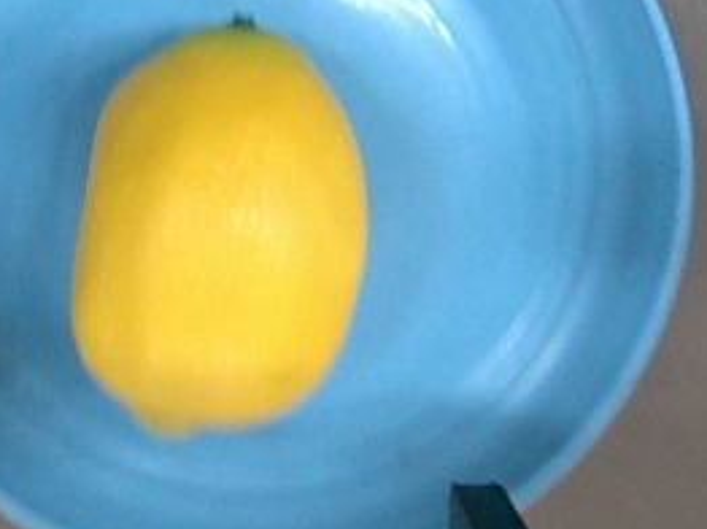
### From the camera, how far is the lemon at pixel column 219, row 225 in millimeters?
approximately 201 mm

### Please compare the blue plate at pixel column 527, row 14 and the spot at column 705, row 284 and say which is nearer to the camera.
the blue plate at pixel column 527, row 14

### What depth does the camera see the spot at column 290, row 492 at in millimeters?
approximately 274 mm

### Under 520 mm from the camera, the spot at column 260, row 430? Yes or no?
yes

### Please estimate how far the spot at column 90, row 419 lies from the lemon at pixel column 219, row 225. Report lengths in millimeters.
approximately 87 mm

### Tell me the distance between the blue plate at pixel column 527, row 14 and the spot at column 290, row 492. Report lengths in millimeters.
approximately 132 mm

